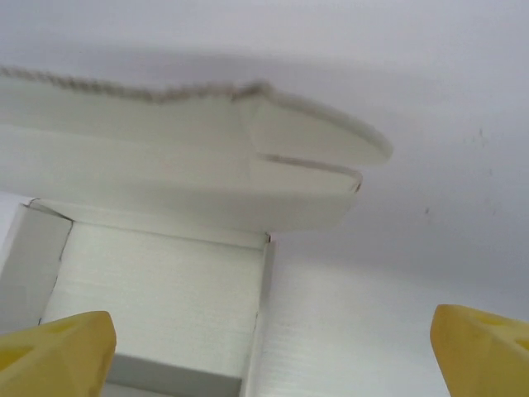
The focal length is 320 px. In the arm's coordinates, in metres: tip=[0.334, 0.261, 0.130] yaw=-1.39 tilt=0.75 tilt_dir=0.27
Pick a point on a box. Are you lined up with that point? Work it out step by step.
Box: pixel (186, 240)
Spot straight below the gripper: (284, 307)
Error right in the picture: about -0.065 m
Error up in the picture: about 0.043 m
Picture right, in the arm's axes = (cos(yaw), sin(yaw)) = (cos(-1.39), sin(-1.39)) = (0.180, -0.984)
Picture up, in the arm's axes = (-sin(yaw), cos(yaw)) = (0.984, 0.180)
Move = error right * picture right + error up * picture up = -0.065 * (0.180, -0.984) + 0.043 * (0.984, 0.180) = (0.031, 0.072) m
New position = tip + move = (0.334, 0.261) + (0.031, 0.072) = (0.365, 0.333) m
Distance to move = sqrt(0.031^2 + 0.072^2) = 0.078 m
Lined up (within 0.02 m)? 0.078 >= 0.02, so no
